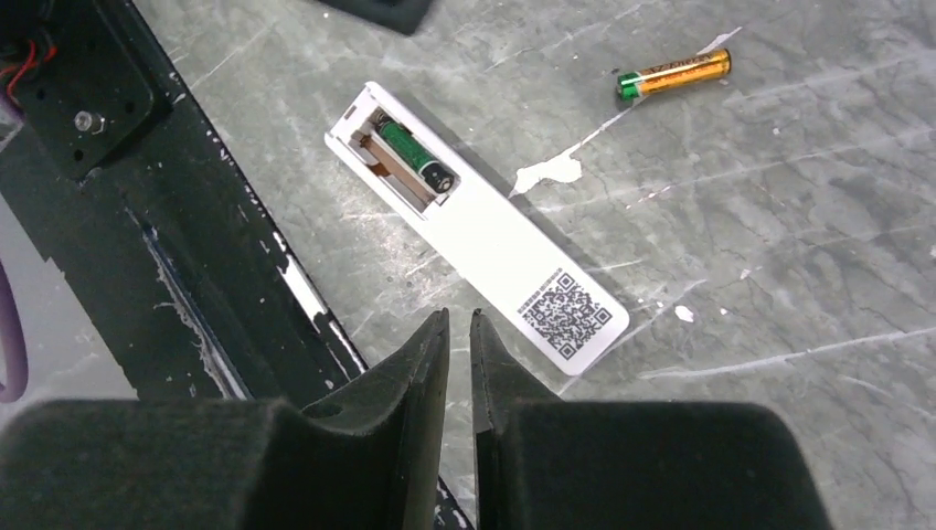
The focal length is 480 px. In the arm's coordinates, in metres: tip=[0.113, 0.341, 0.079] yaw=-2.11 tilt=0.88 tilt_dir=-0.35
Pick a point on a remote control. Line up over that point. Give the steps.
Remote control: at (497, 248)
Spot straight below the gripper: (499, 303)
Offset right in the picture ~ 0.003 m
Offset up in the picture ~ 0.024 m
Picture right, in the arm's axes = (cos(yaw), sin(yaw)) = (cos(-2.11), sin(-2.11)) = (-0.513, -0.858)
Picture up, in the arm's axes = (-sin(yaw), cos(yaw)) = (0.858, -0.513)
Move = offset right * picture right + offset up * picture up = 0.003 * (-0.513, -0.858) + 0.024 * (0.858, -0.513) = (0.019, -0.015) m
New position = tip + move = (0.113, 0.341) + (0.019, -0.015) = (0.132, 0.326) m
Length of the move = sqrt(0.019**2 + (-0.015)**2) = 0.024 m
Lined up before moving (within 0.02 m)? 0.024 >= 0.02, so no
